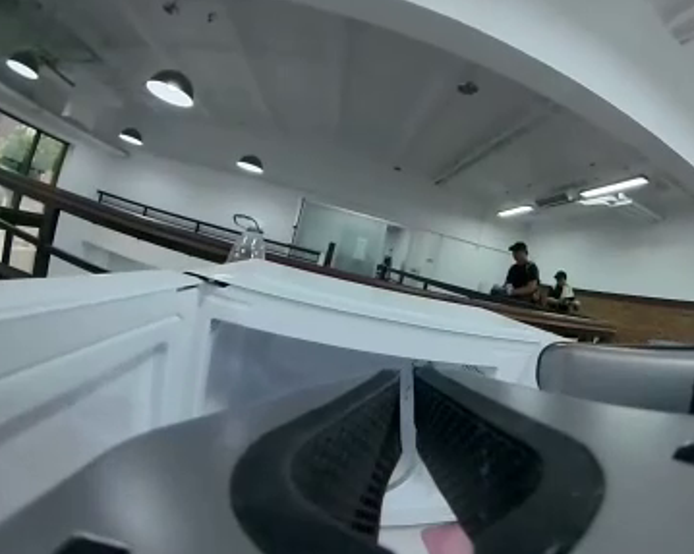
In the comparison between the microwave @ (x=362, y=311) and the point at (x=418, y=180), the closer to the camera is the microwave @ (x=362, y=311).
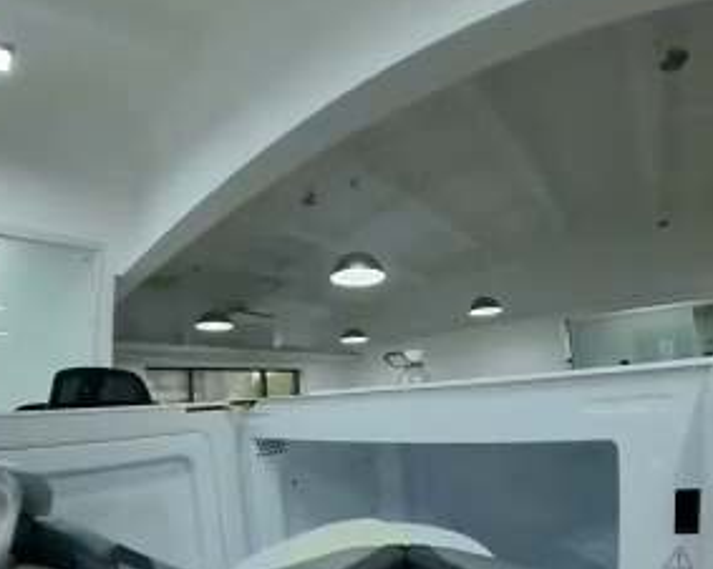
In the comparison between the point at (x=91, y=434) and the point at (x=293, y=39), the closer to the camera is the point at (x=91, y=434).
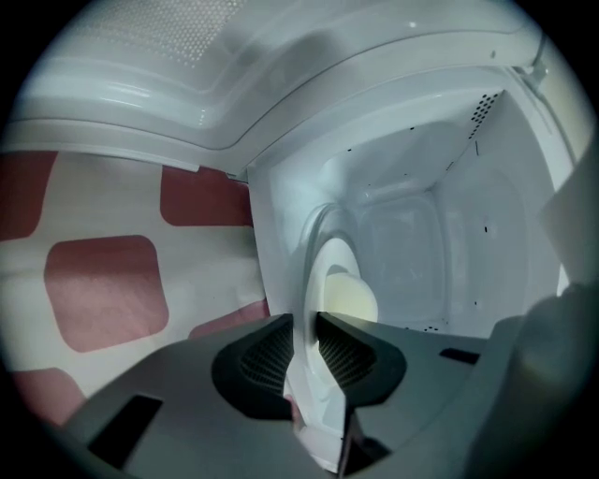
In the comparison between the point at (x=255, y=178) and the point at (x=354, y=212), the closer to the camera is the point at (x=255, y=178).
